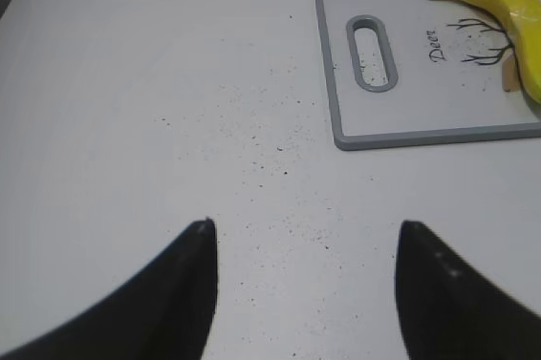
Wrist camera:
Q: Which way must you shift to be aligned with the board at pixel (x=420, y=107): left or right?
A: Right.
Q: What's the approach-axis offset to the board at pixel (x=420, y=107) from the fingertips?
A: Approximately 30.4 centimetres.
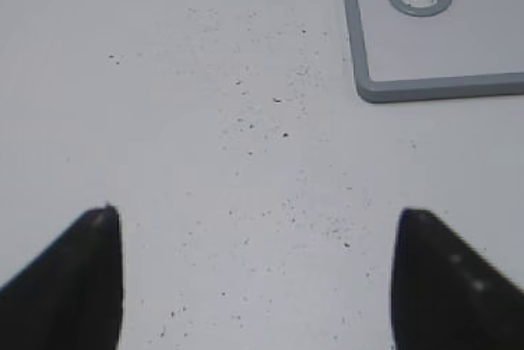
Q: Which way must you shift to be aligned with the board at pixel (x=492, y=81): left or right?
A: Right.
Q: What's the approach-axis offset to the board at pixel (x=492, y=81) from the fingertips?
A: Approximately 26.8 centimetres.
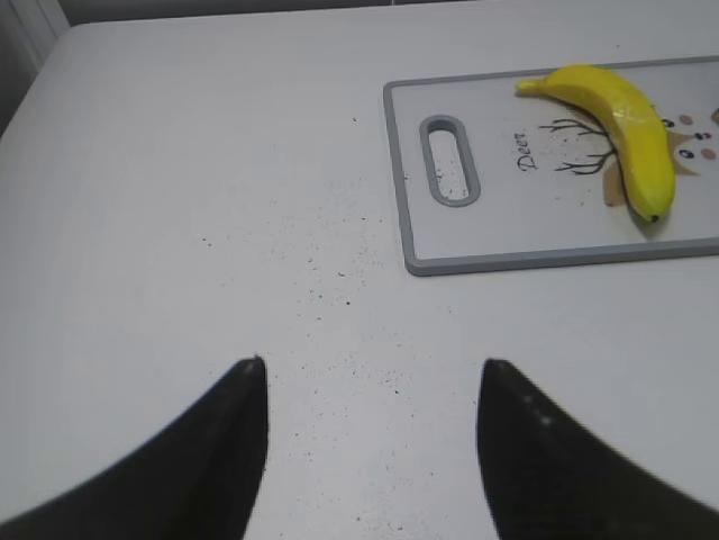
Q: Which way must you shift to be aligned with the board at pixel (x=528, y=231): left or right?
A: Right.
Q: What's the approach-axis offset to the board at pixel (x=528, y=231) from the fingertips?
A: Approximately 29.6 centimetres.
